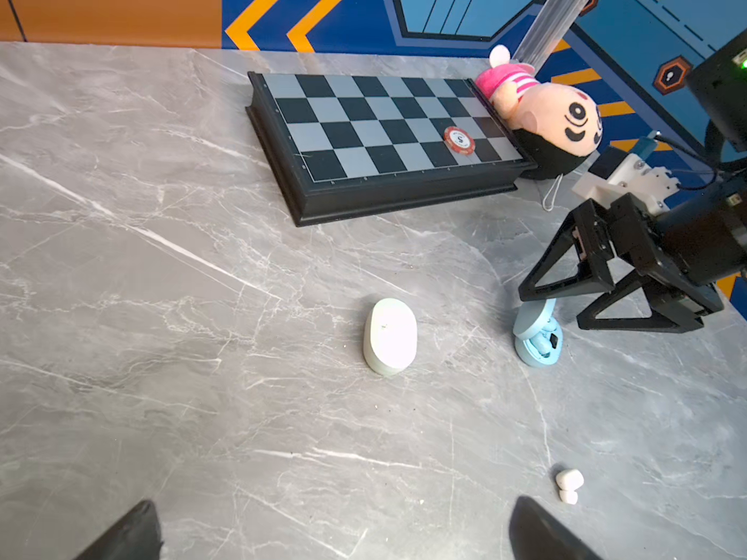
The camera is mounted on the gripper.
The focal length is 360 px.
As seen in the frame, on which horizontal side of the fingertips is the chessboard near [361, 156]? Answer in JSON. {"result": "right"}
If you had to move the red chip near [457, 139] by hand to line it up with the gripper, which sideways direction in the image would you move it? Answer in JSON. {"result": "left"}
